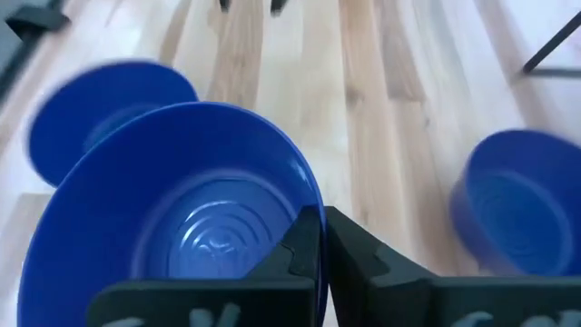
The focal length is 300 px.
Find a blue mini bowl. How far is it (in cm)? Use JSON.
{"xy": [123, 89], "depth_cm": 24.7}
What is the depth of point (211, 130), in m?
0.128
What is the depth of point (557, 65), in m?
0.316
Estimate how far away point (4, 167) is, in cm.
23.5
